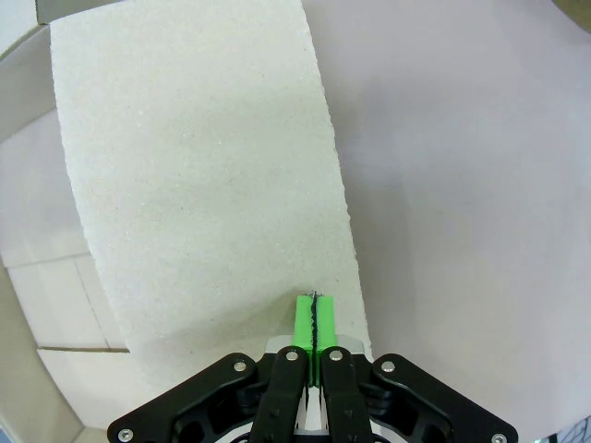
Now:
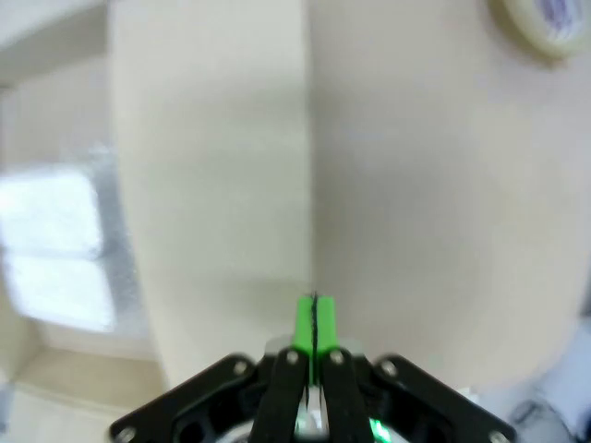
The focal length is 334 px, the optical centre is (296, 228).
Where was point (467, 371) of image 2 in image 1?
[552, 406]
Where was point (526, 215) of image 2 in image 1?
out of view
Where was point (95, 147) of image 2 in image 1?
hidden
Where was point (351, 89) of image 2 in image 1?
[405, 92]
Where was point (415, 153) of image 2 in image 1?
[496, 170]
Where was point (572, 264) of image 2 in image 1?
out of view
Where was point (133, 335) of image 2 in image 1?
hidden
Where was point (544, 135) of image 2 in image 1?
out of view
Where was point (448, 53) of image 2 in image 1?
[515, 33]
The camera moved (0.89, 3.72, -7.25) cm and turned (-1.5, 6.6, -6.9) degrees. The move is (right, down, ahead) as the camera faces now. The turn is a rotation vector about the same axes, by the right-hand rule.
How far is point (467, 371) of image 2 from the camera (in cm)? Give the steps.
Match in image 1: (552, 406)
Lens distortion: too large to triangulate
Depth by eye ≈ 34.9 cm
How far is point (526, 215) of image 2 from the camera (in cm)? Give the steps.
Match in image 1: out of view, so can't triangulate
Depth by eye ≈ 29.3 cm
